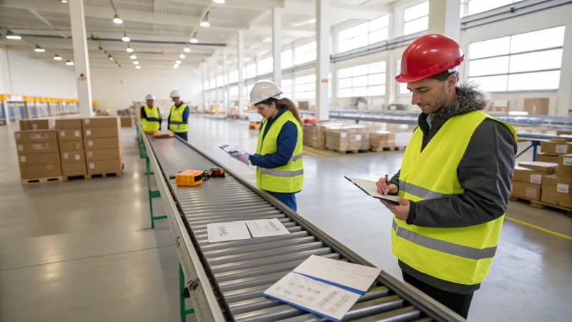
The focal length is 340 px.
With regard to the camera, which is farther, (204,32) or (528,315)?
(204,32)

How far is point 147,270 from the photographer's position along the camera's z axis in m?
3.46

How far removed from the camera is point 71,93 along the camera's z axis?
35938mm

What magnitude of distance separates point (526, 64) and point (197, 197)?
13785 mm

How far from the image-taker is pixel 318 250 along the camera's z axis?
1.73 m

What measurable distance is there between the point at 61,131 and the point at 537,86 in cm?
1444

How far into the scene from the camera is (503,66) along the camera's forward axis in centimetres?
1285

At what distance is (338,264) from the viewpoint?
5.08 feet

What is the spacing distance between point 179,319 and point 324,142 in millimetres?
8827

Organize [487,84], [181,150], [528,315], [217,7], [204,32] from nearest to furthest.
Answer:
1. [528,315]
2. [181,150]
3. [487,84]
4. [217,7]
5. [204,32]

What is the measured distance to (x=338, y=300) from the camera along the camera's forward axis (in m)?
1.25

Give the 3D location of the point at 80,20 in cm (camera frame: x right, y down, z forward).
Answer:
(-610, -417, 1005)

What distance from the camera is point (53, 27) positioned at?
61.5 feet

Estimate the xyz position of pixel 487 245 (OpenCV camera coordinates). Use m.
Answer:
(0.83, 0.35, 1.40)

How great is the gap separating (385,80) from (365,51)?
2.61 m

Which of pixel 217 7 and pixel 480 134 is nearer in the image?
pixel 480 134

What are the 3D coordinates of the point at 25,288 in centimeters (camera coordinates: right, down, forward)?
(-240, 117, 312)

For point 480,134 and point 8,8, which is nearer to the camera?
point 480,134

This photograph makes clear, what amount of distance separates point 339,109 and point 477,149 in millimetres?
16320

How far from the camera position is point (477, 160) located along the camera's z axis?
1.27m

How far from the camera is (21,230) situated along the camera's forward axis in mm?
4531

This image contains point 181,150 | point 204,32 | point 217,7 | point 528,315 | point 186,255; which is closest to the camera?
point 186,255

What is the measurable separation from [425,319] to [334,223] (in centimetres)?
340
